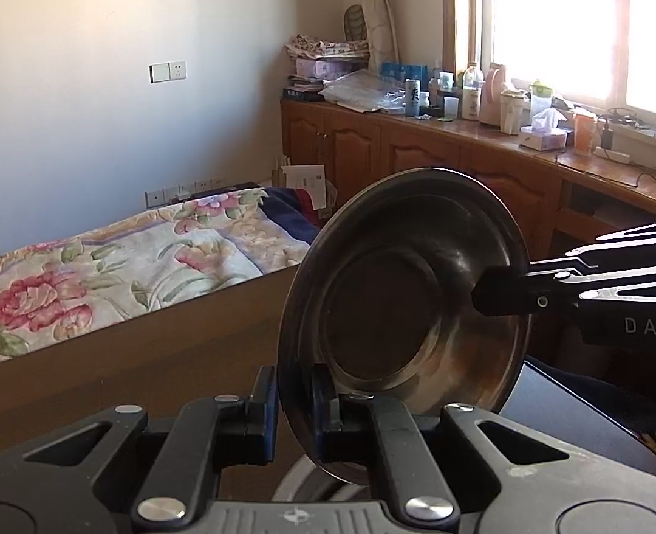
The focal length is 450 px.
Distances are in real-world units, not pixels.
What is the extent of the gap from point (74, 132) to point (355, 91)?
1215mm

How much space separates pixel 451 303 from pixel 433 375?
1.40 inches

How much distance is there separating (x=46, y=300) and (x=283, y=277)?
2.401 ft

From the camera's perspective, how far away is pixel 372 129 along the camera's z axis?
5.620 feet

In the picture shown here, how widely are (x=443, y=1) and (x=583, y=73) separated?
663mm

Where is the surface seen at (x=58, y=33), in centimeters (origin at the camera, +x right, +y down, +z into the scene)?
(-110.4, -98.7, 144.8)

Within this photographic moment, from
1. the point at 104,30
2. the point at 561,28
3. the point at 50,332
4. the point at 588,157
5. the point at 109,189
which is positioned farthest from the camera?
the point at 109,189

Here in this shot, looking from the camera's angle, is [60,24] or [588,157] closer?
[588,157]

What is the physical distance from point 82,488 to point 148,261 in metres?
1.119

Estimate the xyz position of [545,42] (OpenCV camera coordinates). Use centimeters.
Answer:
(87.3, -88.1, 147.5)

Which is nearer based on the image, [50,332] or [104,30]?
[50,332]

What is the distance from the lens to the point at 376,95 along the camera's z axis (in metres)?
1.697

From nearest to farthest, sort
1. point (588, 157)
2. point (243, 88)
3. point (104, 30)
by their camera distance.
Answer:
point (588, 157), point (104, 30), point (243, 88)

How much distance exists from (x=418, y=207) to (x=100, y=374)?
0.315m

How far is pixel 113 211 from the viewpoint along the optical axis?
75.50 inches

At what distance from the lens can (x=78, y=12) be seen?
1.461m

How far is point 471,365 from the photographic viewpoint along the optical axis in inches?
8.14

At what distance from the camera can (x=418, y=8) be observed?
1752 millimetres

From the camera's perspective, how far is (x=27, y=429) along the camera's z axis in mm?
287

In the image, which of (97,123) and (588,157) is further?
(97,123)

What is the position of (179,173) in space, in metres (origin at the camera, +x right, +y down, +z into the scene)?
(-0.706, -0.452, 2.046)

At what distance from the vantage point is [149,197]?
2000mm

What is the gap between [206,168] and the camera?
2120 millimetres
